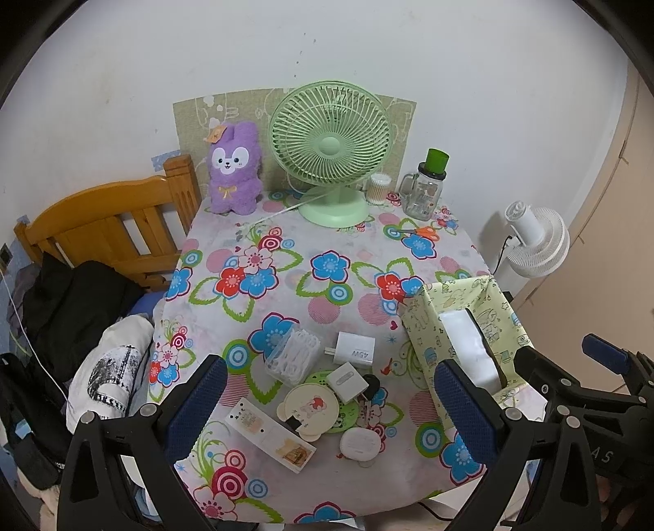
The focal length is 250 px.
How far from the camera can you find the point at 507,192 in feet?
2.387

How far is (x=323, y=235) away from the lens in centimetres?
54.3

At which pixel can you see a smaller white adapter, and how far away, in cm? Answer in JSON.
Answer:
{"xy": [348, 383], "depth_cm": 31.5}

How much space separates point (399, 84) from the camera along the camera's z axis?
44.5cm

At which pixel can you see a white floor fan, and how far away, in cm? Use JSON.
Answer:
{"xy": [536, 241], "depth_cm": 64.7}

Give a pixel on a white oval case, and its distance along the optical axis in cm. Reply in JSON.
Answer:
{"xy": [360, 444], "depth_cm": 27.8}

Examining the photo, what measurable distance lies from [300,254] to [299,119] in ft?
0.858

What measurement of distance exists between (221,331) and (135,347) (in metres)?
0.321

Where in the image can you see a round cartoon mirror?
(307, 411)

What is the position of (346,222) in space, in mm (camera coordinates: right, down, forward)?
(38, -145, 565)

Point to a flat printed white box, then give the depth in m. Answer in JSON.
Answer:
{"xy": [269, 434], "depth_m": 0.274}

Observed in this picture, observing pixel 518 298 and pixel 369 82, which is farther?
pixel 518 298

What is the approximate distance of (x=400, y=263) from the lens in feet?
1.668

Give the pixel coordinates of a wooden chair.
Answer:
(106, 228)

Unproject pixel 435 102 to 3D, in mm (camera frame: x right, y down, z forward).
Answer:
(275, -475, 482)

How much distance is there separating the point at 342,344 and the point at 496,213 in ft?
2.841

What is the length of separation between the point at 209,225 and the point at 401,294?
1.516 ft

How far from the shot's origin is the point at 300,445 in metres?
0.270

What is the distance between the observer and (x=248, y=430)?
274 millimetres

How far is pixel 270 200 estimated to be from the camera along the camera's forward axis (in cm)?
61.9

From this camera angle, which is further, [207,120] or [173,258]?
[173,258]

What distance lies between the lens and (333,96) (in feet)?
1.012

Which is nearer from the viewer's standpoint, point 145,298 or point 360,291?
point 360,291
